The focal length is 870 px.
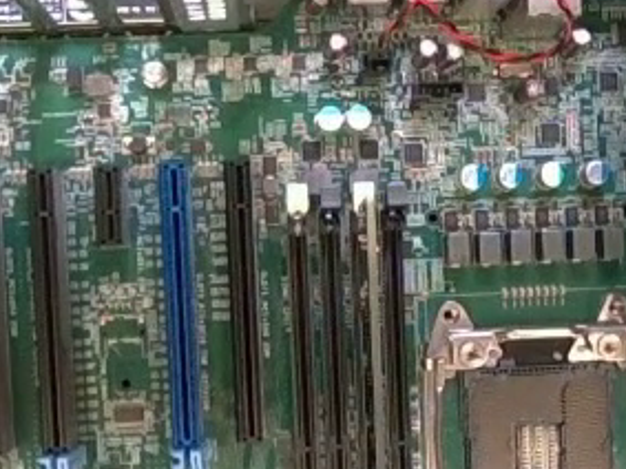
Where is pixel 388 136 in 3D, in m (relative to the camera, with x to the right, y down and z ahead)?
(0.025, -0.032, 0.291)

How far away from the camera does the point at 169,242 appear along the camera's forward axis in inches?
10.86

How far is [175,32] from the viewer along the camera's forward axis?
291mm

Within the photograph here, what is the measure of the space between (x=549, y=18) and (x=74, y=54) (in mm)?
151

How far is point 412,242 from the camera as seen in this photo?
0.290 metres

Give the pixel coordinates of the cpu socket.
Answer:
(536,432)

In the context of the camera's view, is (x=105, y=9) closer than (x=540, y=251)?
Yes

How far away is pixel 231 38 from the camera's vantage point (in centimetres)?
29.0

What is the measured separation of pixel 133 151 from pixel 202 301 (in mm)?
53

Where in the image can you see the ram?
(379,352)

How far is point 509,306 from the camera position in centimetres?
29.0

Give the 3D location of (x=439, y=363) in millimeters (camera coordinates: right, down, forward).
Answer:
(42, 43, 286)

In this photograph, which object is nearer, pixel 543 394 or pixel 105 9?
pixel 105 9

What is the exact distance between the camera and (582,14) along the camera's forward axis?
297 millimetres

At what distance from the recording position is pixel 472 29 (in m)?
0.294

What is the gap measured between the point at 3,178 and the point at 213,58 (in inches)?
3.09

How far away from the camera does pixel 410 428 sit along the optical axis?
0.935 ft

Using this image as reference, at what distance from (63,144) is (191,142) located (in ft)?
0.136
